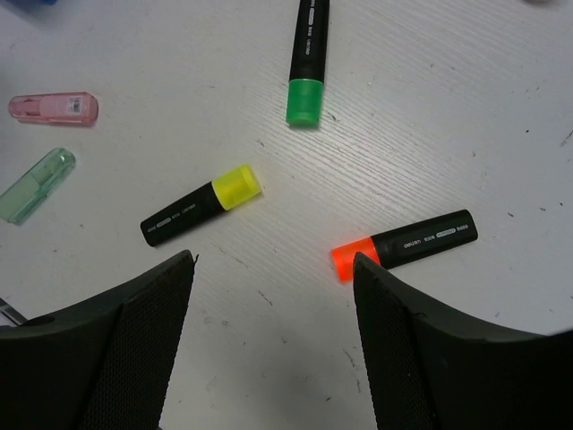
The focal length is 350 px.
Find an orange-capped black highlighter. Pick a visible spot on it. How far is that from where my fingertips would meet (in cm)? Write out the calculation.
Where the fingertips would meet: pixel (271, 259), depth ≈ 14.9 cm
Orange-capped black highlighter: pixel (403, 245), depth ≈ 25.4 cm
Ahead = object depth - fingertip depth = 25.4 - 14.9 = 10.5 cm
Right of the fingertips ≈ 9.1 cm
Down from the fingertips ≈ 0.2 cm
Total distance = √(ahead² + right² + down²) = √(10.5² + 9.1² + 0.2²) = 13.9 cm
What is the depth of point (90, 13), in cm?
31.7
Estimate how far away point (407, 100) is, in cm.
27.0
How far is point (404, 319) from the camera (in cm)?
8.4
